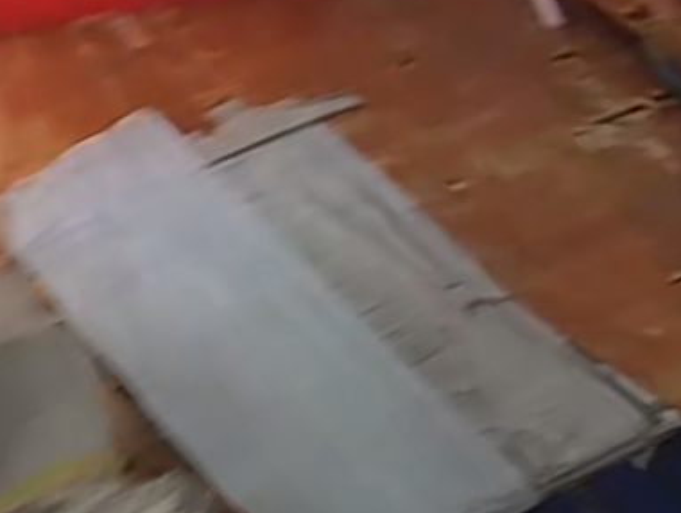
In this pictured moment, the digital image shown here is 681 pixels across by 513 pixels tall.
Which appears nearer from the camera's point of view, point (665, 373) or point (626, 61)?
point (665, 373)

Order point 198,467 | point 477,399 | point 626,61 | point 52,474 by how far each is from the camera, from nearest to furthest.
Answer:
1. point 52,474
2. point 198,467
3. point 477,399
4. point 626,61

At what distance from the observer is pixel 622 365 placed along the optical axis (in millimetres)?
600

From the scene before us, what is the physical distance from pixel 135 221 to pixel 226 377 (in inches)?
4.07

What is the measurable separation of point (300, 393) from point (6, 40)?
0.951ft

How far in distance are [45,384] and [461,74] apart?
0.357 m

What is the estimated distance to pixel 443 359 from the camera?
58.3cm

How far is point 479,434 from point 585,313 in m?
0.097

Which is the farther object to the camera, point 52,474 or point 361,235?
point 361,235

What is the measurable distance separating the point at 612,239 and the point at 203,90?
0.822 feet

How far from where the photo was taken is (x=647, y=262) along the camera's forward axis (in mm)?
643

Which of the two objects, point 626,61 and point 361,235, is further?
point 626,61

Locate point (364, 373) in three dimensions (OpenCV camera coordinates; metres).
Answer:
(0.011, 0.060, 0.568)

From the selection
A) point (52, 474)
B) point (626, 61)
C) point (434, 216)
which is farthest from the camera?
point (626, 61)

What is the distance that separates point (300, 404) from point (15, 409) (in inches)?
7.09

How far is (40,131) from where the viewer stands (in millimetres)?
615

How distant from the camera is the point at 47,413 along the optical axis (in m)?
0.406

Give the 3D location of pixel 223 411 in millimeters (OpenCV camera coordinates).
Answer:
(-58, 77, 534)

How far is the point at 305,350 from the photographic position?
56.5 centimetres

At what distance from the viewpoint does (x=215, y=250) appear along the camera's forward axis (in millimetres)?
580

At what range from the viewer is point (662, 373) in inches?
23.47

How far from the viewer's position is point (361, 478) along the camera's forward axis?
531 mm

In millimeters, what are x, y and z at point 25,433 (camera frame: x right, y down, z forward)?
(-119, 68, 399)
